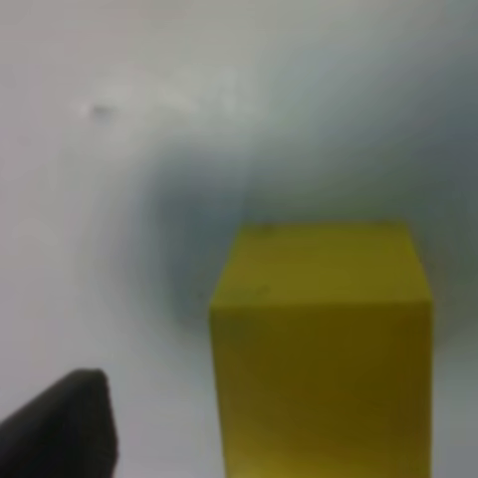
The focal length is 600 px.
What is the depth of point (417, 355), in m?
0.099
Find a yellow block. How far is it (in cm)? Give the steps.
Location: (322, 308)
Opposite edges: (213, 350), (431, 350)
Size in the image = 431 − 213 = 218 px
Actual size ≈ 3.5 cm
Distance = focal length × actual size ÷ size in the image = 600 × 3.5 ÷ 218 = 9.6 cm
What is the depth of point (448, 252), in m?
0.129
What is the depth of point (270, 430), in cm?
10.2
